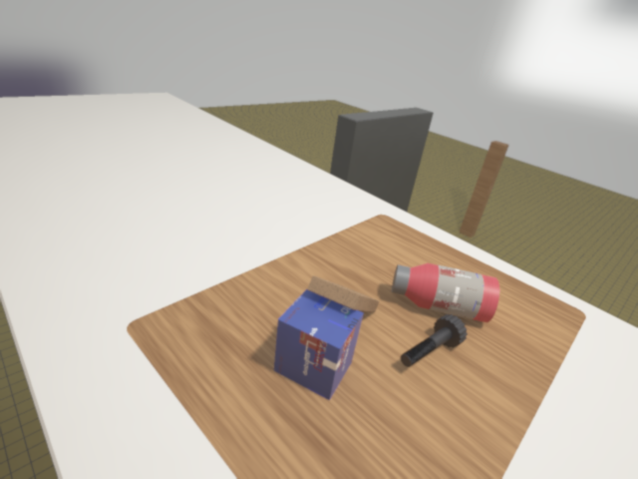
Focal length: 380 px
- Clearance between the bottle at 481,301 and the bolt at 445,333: 1.5 centimetres
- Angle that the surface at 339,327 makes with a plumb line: 90°
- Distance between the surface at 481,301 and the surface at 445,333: 5.6 centimetres
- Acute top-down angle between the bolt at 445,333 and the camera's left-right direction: 39°
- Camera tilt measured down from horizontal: 31°
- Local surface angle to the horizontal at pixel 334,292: 52°
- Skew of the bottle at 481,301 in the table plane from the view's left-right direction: 12°
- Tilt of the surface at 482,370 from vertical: 90°
